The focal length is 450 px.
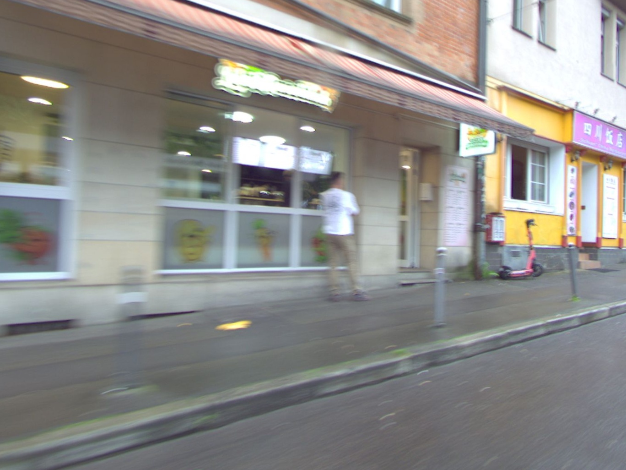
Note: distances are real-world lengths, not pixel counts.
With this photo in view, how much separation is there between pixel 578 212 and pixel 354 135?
7.30 m

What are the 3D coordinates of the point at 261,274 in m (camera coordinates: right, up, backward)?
(-0.72, -0.53, -6.36)

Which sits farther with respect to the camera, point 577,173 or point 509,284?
point 577,173

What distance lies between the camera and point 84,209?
16.4ft

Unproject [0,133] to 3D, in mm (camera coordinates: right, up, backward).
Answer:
(-5332, 1657, -7649)

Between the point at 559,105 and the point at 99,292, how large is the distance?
10641 millimetres

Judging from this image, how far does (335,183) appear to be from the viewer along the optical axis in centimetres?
668

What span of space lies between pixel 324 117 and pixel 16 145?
17.7 ft

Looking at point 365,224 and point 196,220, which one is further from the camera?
point 365,224

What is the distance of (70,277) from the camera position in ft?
16.8

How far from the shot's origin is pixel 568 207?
11.2 metres

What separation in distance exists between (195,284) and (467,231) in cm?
565

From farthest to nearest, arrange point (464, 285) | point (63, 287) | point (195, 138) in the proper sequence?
point (195, 138)
point (464, 285)
point (63, 287)

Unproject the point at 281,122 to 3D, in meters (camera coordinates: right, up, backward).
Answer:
(-0.58, 2.00, -8.35)

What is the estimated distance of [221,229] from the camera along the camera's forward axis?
6260mm

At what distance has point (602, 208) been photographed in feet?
40.4

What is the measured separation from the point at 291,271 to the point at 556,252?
7.42 meters

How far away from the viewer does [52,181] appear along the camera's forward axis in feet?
16.5

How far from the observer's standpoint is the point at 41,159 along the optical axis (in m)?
4.95

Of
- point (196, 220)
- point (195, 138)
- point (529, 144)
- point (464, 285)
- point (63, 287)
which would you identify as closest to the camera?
point (63, 287)

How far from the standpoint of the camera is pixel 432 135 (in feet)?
27.4

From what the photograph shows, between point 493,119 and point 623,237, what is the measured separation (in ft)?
28.4
